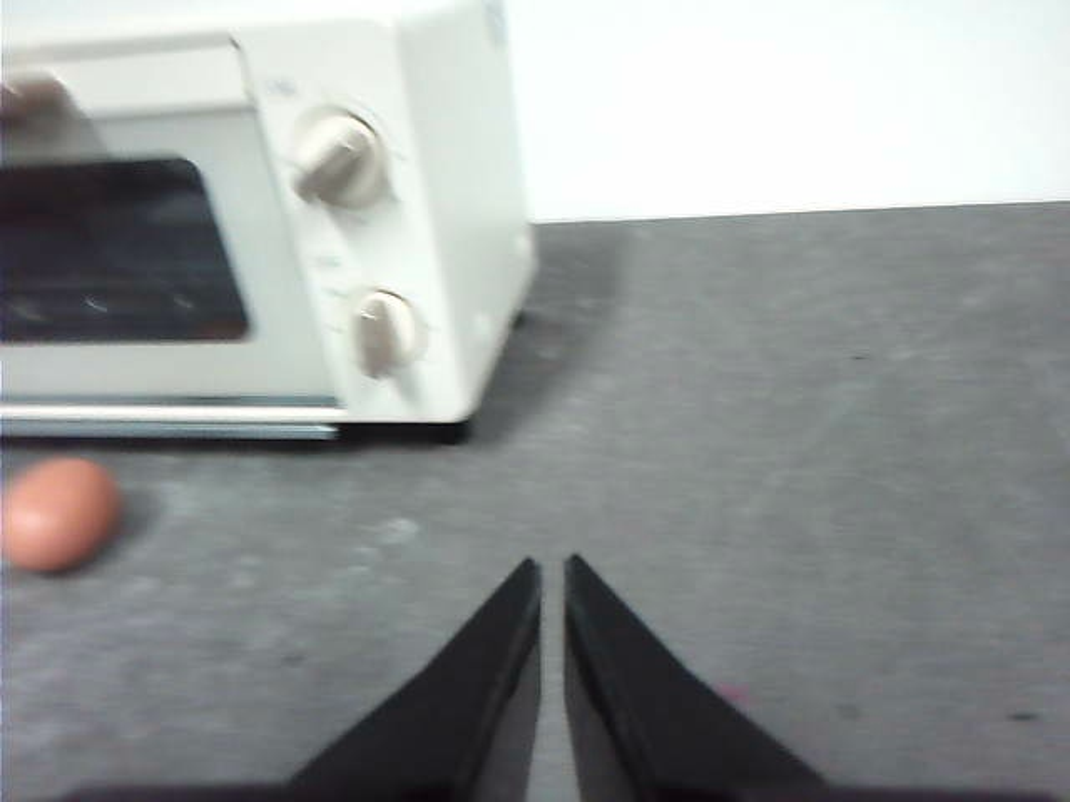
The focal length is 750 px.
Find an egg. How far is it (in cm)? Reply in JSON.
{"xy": [59, 517], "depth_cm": 32.3}
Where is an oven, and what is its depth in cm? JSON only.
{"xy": [270, 219], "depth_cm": 32.6}
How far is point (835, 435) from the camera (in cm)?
37.9
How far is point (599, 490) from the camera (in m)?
0.354
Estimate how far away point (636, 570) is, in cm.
30.7
